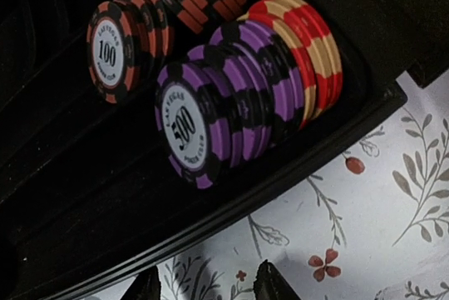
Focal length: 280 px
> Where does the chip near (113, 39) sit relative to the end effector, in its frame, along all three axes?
Left by 3 cm, up by 8 cm, forward by 4 cm.
